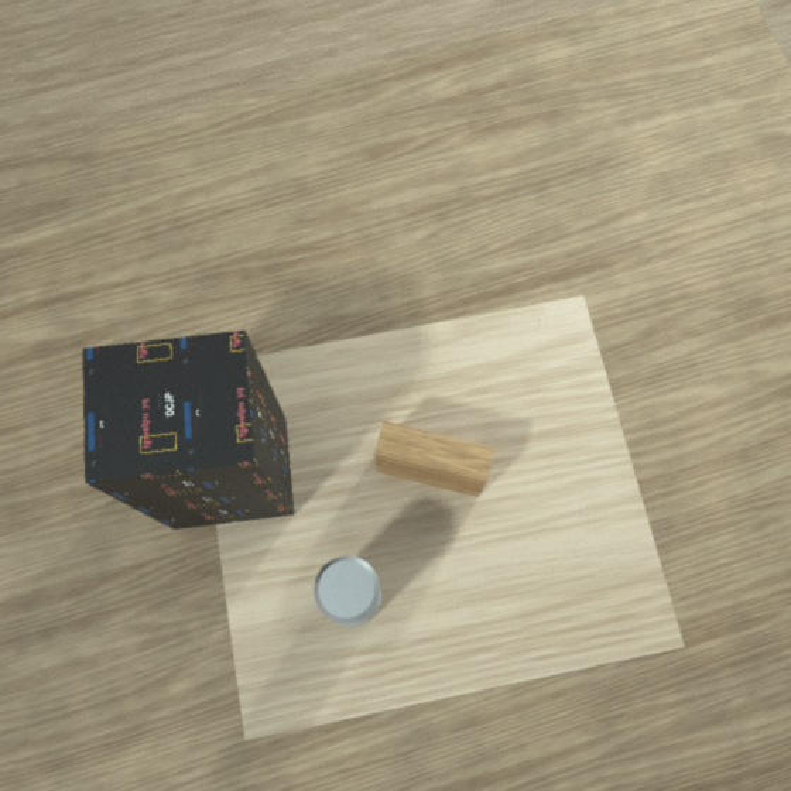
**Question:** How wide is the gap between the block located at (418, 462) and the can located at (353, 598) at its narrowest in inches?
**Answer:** About 3.8 in.

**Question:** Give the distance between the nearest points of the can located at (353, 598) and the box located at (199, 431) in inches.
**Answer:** About 2.8 in.

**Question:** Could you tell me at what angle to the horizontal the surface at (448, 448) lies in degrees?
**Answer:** About 0 degrees.

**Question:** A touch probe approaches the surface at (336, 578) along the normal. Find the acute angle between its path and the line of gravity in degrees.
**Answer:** About 0 degrees.

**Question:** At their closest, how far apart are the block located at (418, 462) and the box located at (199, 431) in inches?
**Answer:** About 3.3 in.

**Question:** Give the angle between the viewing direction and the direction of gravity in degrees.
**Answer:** About 17 degrees.

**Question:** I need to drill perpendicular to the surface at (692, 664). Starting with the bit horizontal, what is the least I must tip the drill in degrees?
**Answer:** About 90 degrees.

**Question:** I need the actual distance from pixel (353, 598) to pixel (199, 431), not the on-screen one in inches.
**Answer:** About 7.4 in.

